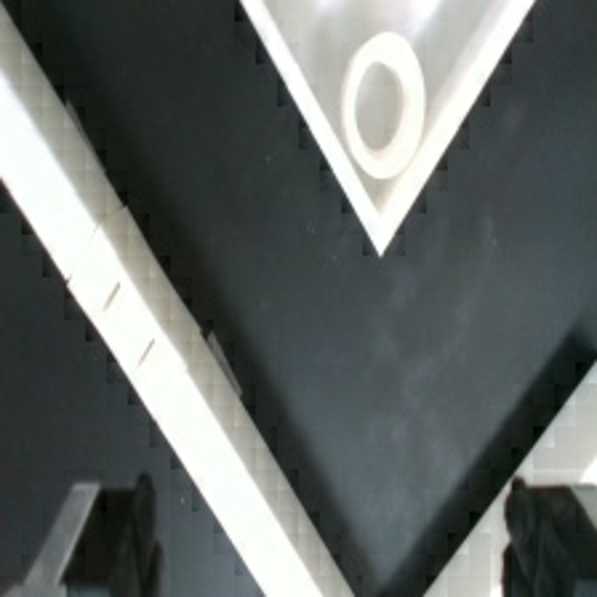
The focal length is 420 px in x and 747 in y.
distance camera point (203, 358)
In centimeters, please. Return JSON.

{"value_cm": 20.7}

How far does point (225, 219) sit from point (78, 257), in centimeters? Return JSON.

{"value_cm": 6.4}

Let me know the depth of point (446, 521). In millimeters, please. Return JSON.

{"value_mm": 235}

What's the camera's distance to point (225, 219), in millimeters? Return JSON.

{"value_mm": 207}

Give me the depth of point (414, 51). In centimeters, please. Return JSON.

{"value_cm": 19.4}

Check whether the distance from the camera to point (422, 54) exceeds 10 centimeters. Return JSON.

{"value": true}

